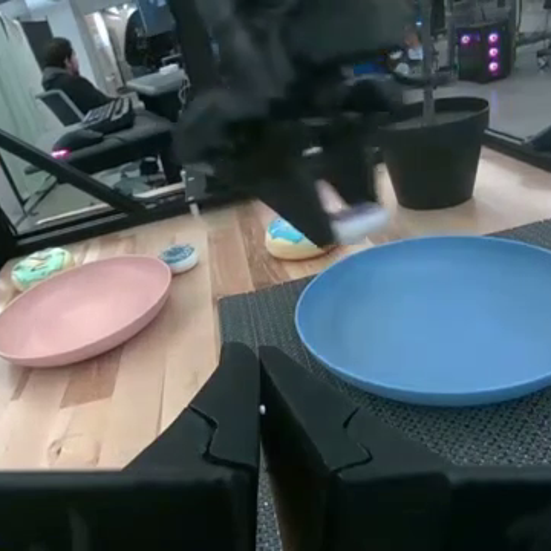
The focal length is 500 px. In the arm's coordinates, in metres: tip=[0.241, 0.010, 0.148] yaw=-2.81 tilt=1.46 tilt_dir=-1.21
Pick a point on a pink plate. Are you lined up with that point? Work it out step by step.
Pink plate: pixel (86, 311)
Where the gripper would land, going straight down: below the picture
Gap right in the picture ≈ -0.184 m
Gap up in the picture ≈ 0.372 m
Picture right, in the arm's axes = (cos(yaw), sin(yaw)) = (cos(-2.81), sin(-2.81)) = (-0.946, -0.326)
Picture up, in the arm's axes = (-sin(yaw), cos(yaw)) = (0.326, -0.946)
Move = gap right × picture right + gap up × picture up = -0.184 × (-0.946, -0.326) + 0.372 × (0.326, -0.946) = (0.295, -0.292) m
New position = tip + move = (0.241, 0.010) + (0.295, -0.292) = (0.536, -0.282) m
Distance to move = √(0.295² + (-0.292)²) = 0.415 m
Lined up (within 0.02 m)? 0.415 ≥ 0.02, so no
